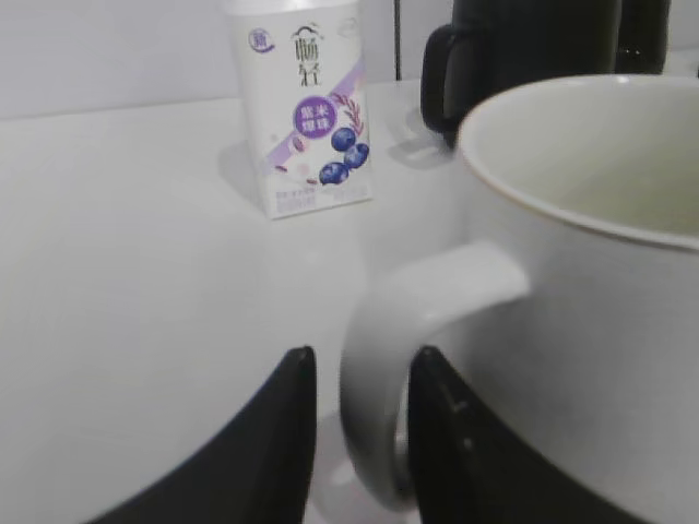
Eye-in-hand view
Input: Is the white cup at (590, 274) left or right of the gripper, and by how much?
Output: 0.036 meters to the right or so.
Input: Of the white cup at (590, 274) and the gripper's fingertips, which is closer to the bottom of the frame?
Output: The gripper's fingertips are closer to the bottom edge than the white cup at (590, 274).
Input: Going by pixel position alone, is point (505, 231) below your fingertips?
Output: No.
